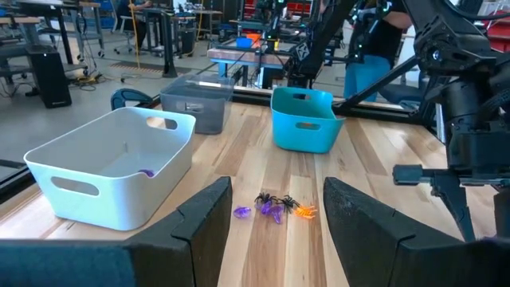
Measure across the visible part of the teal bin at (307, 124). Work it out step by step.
True size ≈ 12.8 cm
Opposite edges: (272, 116), (342, 124)
Size in pixels = sqrt((342 - 272)^2 + (124 - 116)^2) = 70 px
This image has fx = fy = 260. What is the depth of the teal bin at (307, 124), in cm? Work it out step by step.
Distance from the camera = focal length * true size / size in pixels = 260 * 12.8 / 70 = 47.5 cm
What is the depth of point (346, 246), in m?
0.085
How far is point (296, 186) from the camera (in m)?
0.410
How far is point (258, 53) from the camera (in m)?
1.727
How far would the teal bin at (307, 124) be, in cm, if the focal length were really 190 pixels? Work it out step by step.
Distance from the camera = focal length * true size / size in pixels = 190 * 12.8 / 70 = 34.7 cm
